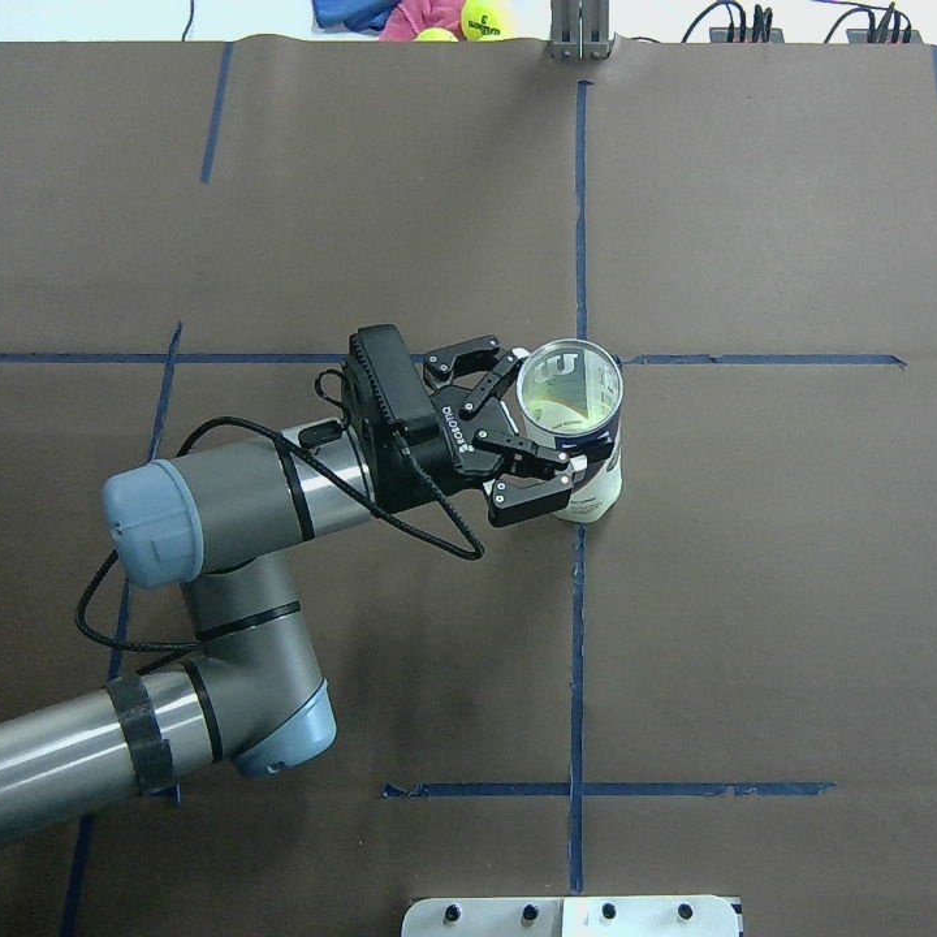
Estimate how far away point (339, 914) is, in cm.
72.2
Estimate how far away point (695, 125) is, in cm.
99.7
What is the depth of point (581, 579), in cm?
82.0
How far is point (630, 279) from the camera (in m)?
0.933
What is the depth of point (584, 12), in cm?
96.8
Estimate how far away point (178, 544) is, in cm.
54.6
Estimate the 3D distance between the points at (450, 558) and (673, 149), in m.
0.505
